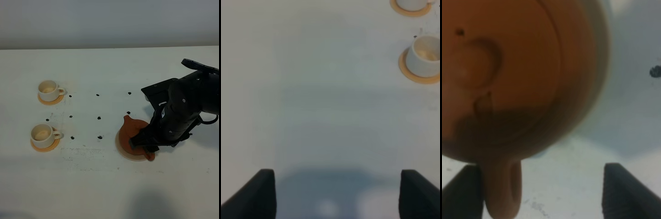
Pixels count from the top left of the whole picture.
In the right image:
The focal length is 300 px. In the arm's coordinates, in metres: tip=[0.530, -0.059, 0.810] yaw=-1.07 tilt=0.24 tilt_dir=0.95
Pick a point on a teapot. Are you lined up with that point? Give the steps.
Teapot: pixel (481, 70)
Going straight down, the gripper lands at: (543, 135)
Offset right in the picture ≈ -0.018 m
Offset up in the picture ≈ 0.043 m
Picture right, in the arm's axes = (cos(yaw), sin(yaw)) = (cos(-1.07), sin(-1.07)) = (0.480, -0.877)
Picture up, in the arm's axes = (-sin(yaw), cos(yaw)) = (0.877, 0.480)
Move = offset right · picture right + offset up · picture up = -0.018 · (0.480, -0.877) + 0.043 · (0.877, 0.480) = (0.029, 0.036) m
Target = tip + move = (0.530, -0.059) + (0.029, 0.036) = (0.559, -0.023) m
Distance to move = √(0.029² + 0.036²) = 0.046 m
Lined up (within 0.02 m)? 0.046 ≥ 0.02, so no
